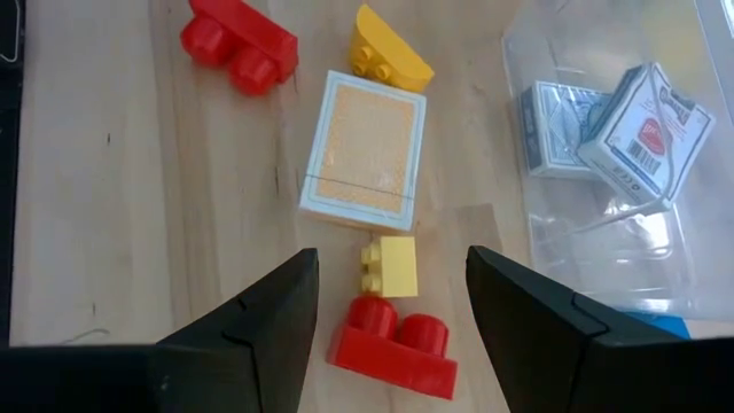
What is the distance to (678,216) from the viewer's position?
28.9 centimetres

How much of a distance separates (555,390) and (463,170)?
202 millimetres

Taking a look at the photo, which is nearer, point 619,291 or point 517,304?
point 517,304

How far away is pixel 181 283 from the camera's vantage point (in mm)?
200

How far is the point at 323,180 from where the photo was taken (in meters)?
0.213

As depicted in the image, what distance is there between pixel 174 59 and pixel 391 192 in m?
0.158

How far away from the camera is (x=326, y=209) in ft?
0.688

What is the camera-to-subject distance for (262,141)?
0.754ft

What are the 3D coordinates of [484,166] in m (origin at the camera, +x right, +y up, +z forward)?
(0.083, 0.027, 0.261)

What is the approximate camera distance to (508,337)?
0.083m

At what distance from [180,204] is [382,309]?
0.127 metres

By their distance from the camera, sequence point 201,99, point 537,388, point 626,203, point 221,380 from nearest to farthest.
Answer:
1. point 221,380
2. point 537,388
3. point 201,99
4. point 626,203

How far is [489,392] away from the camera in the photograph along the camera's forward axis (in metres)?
0.222

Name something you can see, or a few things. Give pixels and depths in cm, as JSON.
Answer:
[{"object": "card pack", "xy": [364, 148], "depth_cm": 22.4}, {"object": "small yellow block", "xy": [389, 267], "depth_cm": 19.7}]

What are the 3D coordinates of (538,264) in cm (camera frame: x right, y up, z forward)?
(11.6, -3.9, 25.1)

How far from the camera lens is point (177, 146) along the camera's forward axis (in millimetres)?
218

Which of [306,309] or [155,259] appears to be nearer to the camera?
[306,309]

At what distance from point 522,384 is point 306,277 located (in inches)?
2.05
